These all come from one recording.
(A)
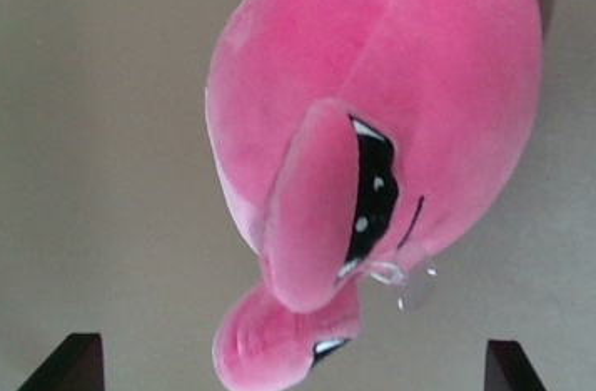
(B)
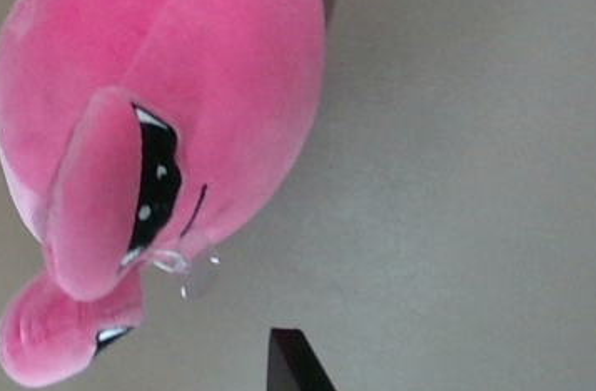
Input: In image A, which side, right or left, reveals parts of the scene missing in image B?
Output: left
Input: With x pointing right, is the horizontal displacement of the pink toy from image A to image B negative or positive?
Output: negative
